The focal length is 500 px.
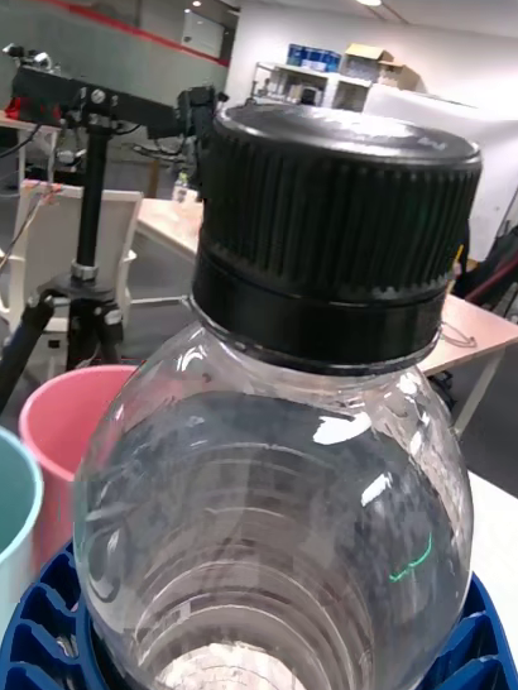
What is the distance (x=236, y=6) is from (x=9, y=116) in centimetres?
435.5

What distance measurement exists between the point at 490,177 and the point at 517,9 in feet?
5.31

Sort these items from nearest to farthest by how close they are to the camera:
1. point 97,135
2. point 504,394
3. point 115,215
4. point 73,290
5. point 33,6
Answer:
point 97,135
point 73,290
point 115,215
point 504,394
point 33,6

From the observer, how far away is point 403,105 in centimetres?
587.6

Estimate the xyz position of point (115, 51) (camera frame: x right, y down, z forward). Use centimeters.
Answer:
(-180.8, -370.4, 634.8)

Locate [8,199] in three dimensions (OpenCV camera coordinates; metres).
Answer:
(-2.357, -1.370, 4.690)

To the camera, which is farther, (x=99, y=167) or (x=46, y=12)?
(x=46, y=12)

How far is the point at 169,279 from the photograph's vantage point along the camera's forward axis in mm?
3835

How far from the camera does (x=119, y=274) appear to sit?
1999 millimetres

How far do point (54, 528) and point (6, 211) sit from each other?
4660mm

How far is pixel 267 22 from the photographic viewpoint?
7.10 m

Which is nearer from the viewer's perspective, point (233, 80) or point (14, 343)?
point (14, 343)

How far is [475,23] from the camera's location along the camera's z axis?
5665mm

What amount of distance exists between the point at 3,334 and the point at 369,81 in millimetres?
5879

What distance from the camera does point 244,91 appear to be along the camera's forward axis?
7171 millimetres

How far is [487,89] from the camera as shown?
5.80m

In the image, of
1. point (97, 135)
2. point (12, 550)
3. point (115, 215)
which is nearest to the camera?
point (12, 550)

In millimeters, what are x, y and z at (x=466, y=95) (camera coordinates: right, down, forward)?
(2462, -2953, 5930)

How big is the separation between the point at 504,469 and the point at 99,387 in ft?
8.58

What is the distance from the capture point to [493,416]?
3.10 metres

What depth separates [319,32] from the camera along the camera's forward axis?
6826 millimetres

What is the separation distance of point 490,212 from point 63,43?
17.720ft
